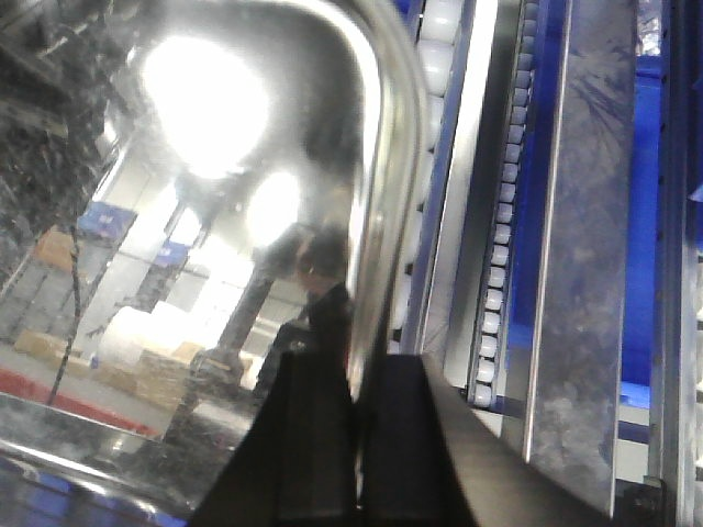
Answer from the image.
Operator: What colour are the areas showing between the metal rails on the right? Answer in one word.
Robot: Blue
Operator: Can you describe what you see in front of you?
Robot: A shiny metal surface with a rounded, raised rim fills the left side and reflects bright lights and box-like shapes. To the right are metal rails and rows of small pale rollers, with blue areas between them. A dark, blurry part of the gripper reaches in from the bottom.
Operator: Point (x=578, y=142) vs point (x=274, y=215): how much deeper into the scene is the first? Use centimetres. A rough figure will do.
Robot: 8 cm
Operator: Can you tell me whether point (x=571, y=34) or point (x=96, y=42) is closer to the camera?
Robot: point (x=96, y=42)
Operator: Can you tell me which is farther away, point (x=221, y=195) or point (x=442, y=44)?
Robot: point (x=442, y=44)
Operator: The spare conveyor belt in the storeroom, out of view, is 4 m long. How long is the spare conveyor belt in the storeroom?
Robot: 4 m long
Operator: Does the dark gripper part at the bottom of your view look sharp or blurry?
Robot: It looks blurry.
